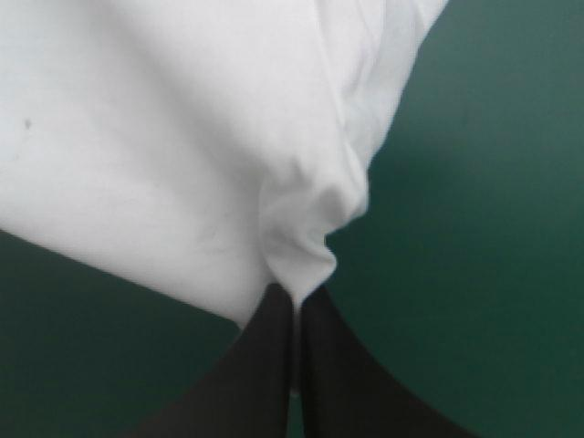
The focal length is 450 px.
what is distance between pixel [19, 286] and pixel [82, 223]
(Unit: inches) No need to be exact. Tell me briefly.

Pixel [19, 286] and pixel [82, 223] are 2 in apart.

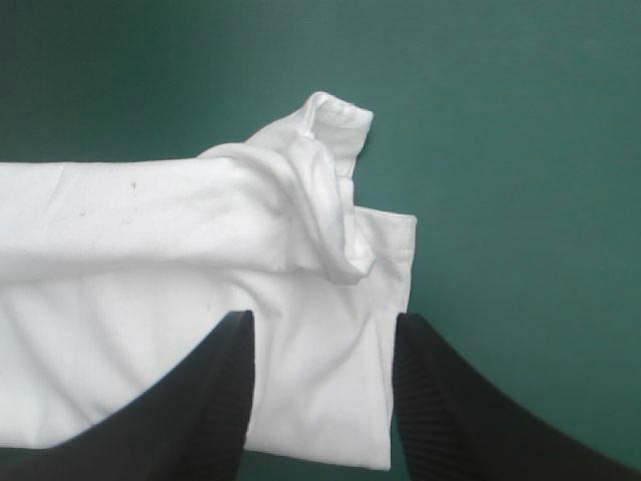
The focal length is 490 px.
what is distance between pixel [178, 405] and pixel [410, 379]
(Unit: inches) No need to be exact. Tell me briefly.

Pixel [178, 405] and pixel [410, 379] are 2 in apart.

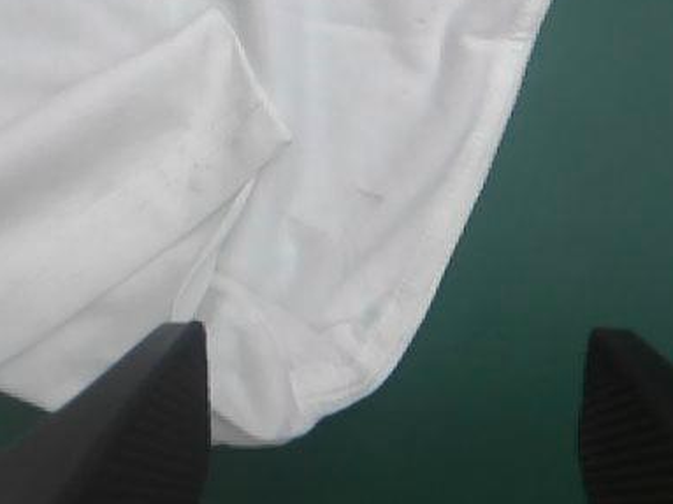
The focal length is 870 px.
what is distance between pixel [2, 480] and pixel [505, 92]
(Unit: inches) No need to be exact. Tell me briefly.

Pixel [2, 480] and pixel [505, 92] are 8 in apart.

